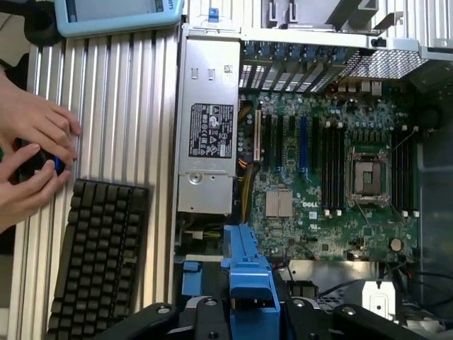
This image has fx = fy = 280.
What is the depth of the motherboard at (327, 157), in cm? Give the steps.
Physical size: about 28.6 cm
Edges: (327, 95), (329, 259)
Apparent size = sqrt((329 - 327)^2 + (259 - 95)^2) = 164 px
Depth = focal length * physical size / apparent size = 280 * 28.6 / 164 = 48.8 cm
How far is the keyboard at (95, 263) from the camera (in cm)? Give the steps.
Physical size: about 12.1 cm
Edges: (61, 257), (135, 271)
Apparent size = sqrt((135 - 61)^2 + (271 - 257)^2) = 75 px
Depth = focal length * physical size / apparent size = 280 * 12.1 / 75 = 45.2 cm
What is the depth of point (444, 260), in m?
0.425
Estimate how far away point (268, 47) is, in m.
0.354
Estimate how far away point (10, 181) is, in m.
0.443
